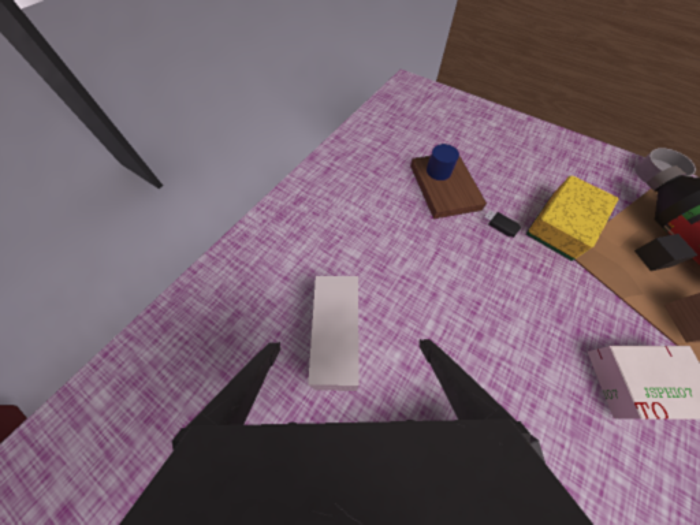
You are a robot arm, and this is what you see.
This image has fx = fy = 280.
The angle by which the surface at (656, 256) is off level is 90°.
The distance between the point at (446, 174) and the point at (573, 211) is 15 cm.
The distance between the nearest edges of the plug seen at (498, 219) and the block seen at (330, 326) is 19 cm.
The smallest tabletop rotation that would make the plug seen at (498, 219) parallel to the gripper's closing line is 42°.
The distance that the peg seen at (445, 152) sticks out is 3 cm.
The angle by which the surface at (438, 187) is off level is 1°.
